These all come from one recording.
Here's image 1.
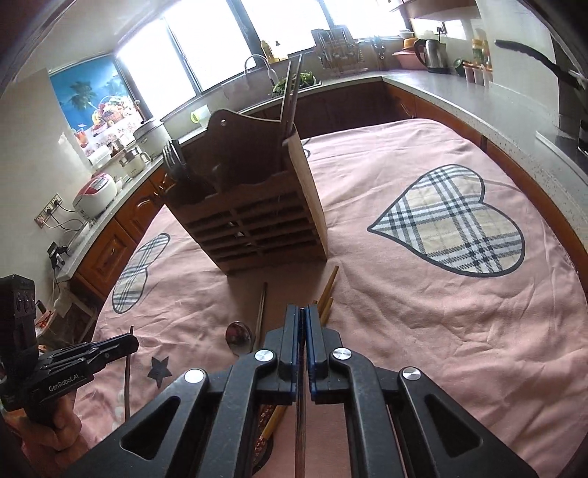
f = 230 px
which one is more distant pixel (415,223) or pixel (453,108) pixel (453,108)
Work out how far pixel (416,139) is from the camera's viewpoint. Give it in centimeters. 37.3cm
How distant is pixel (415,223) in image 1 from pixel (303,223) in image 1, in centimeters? 13.6cm
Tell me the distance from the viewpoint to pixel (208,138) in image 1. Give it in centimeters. 21.5cm
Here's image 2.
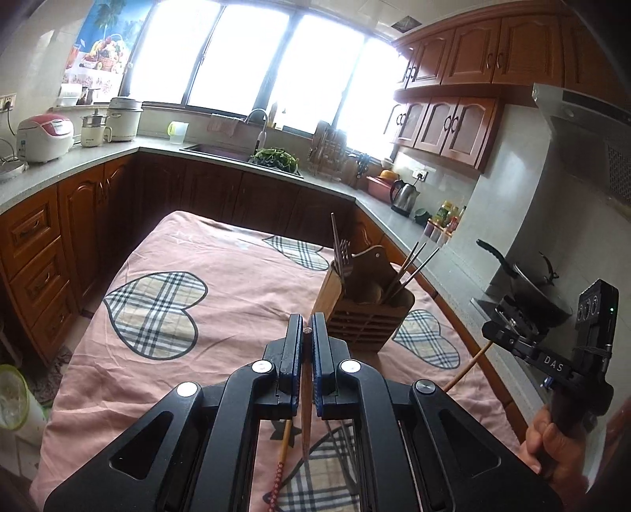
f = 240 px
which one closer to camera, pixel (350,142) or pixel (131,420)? pixel (131,420)
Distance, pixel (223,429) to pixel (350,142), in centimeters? 226.9cm
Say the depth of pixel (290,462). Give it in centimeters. 21.0cm
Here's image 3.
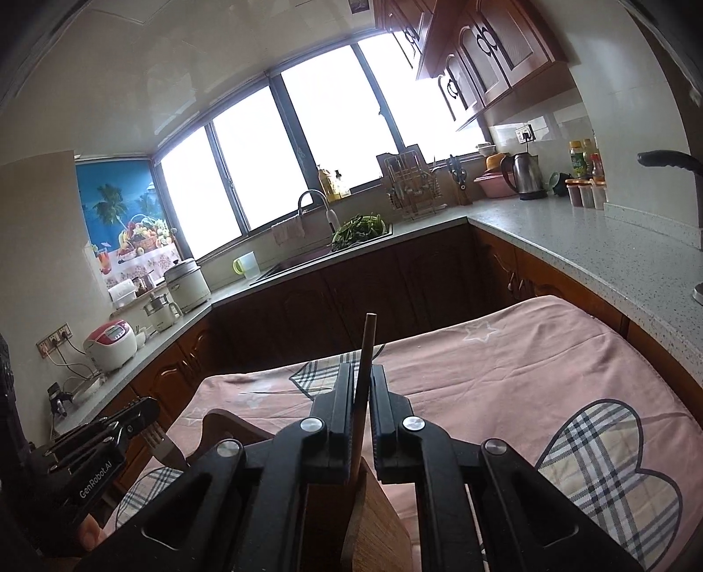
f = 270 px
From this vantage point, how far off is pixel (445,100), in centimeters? 126.7cm
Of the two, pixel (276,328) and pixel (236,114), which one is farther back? pixel (236,114)
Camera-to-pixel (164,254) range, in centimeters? 182.4cm
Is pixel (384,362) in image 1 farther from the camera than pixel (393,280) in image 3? nope
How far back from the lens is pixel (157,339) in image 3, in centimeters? 112.2cm
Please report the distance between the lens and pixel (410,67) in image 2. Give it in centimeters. 123.9cm
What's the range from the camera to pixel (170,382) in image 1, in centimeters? 20.1cm
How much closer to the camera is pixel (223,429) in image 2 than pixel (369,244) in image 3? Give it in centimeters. 113.5cm
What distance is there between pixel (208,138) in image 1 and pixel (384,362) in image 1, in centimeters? 28.0cm
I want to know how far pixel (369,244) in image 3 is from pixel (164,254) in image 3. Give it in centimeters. 179.9cm
